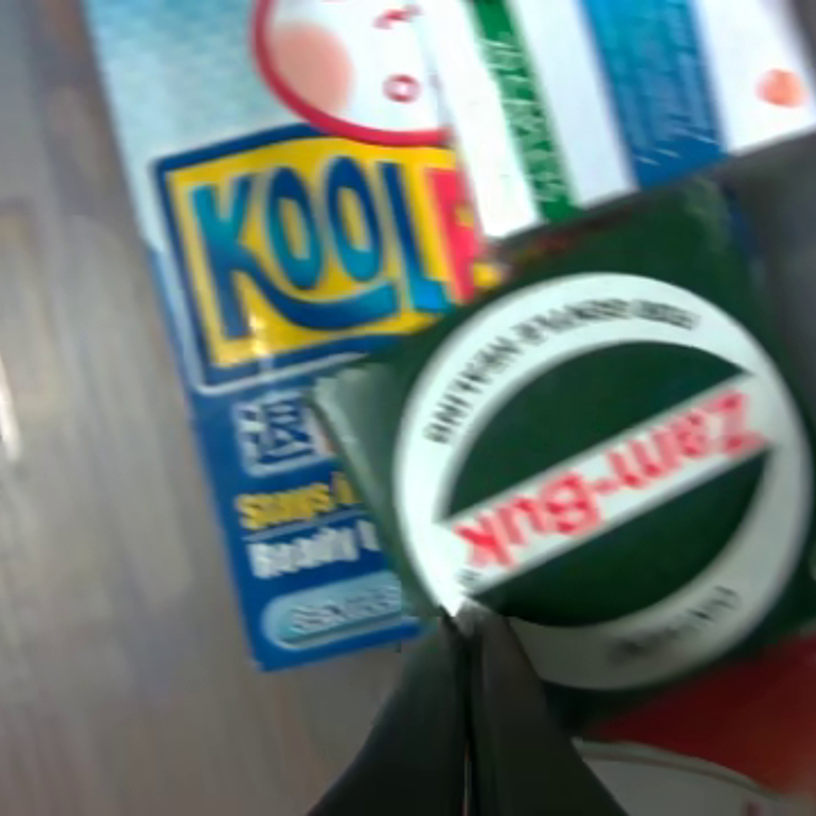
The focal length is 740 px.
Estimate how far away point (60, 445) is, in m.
0.159
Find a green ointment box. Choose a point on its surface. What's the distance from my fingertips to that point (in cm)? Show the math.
Where the fingertips would meet: at (465, 675), depth: about 9.5 cm
Green ointment box: at (597, 479), depth: about 9.9 cm
Forward = object depth - fingertip depth = 9.9 - 9.5 = 0.4 cm
Right of the fingertips: about 1.8 cm
Down from the fingertips: about -2.5 cm
Distance = sqrt(forward^2 + right^2 + down^2) = sqrt(0.4^2 + 1.8^2 + (-2.5)^2) = 3.1 cm
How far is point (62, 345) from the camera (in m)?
0.159
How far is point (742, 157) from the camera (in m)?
0.105
